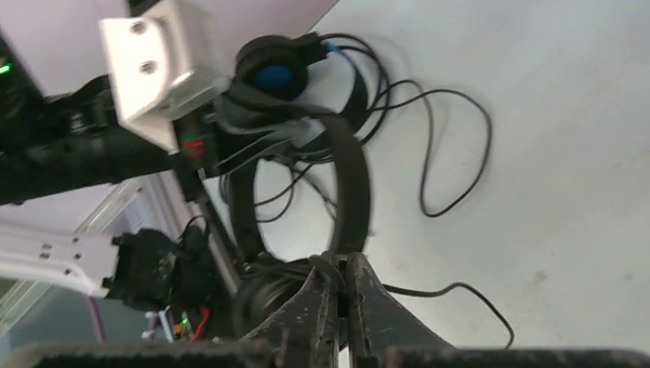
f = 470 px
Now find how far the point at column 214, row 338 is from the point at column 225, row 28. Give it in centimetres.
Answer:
46.8 cm
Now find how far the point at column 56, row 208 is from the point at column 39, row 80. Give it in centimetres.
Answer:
25.0 cm
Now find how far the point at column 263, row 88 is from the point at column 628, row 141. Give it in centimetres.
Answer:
44.9 cm
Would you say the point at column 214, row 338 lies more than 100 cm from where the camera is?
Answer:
No
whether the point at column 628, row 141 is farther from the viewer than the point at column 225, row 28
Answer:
No
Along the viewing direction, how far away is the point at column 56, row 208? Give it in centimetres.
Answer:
82.6 cm
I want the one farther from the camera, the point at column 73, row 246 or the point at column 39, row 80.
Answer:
The point at column 39, row 80
